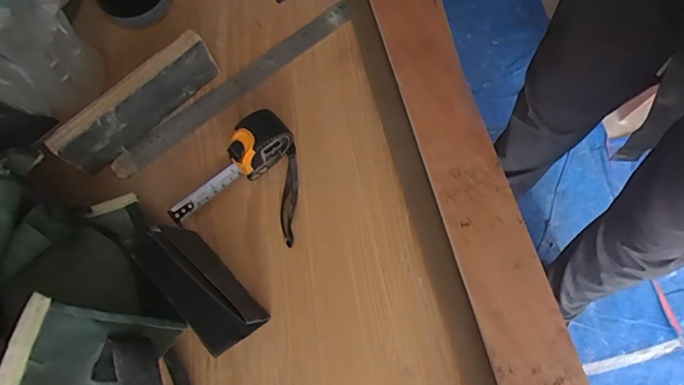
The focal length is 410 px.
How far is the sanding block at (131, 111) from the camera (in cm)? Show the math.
Edge pixels: (63, 160), (208, 49)
Real size ≈ 18.6 cm
Size in the image = √((208 - 63)² + (160 - 49)²) = 183 px
Depth = focal length · real size / size in the image = 410 · 18.6 / 183 = 41.7 cm
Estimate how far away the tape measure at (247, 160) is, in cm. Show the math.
Edge pixels: (285, 125), (286, 245)
Real size ≈ 11.6 cm
Size in the image = √((286 - 285)² + (245 - 125)²) = 120 px
Depth = focal length · real size / size in the image = 410 · 11.6 / 120 = 39.6 cm
